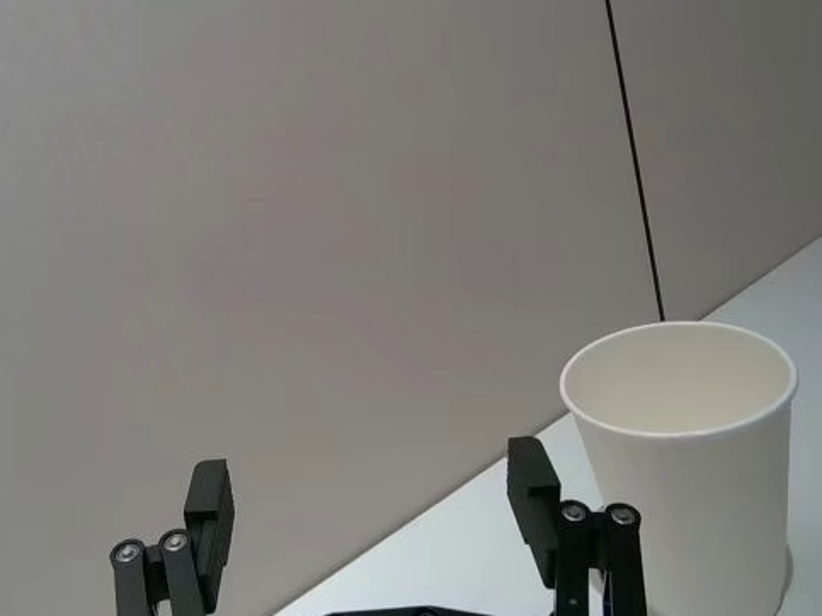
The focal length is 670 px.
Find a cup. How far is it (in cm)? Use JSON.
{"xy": [678, 404], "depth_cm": 31.9}
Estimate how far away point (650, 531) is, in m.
0.272
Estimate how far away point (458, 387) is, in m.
0.415
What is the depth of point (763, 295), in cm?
52.5
